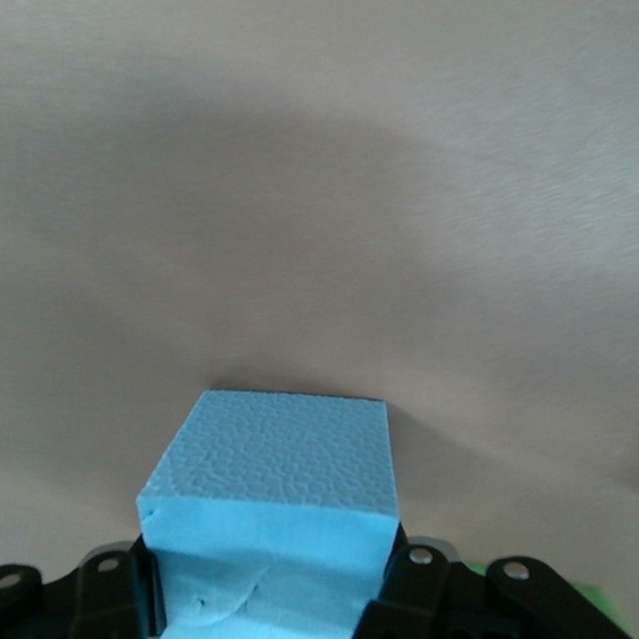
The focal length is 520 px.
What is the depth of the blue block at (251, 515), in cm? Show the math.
Physical size ≈ 5.7 cm
Edge pixels: (140, 515), (398, 515)
Size in pixels = 398 − 140 = 258 px
Distance = focal length × physical size ÷ size in pixels = 520 × 5.7 ÷ 258 = 11.5 cm
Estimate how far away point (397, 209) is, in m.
0.148
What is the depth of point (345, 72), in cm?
13.9
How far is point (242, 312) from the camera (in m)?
0.161
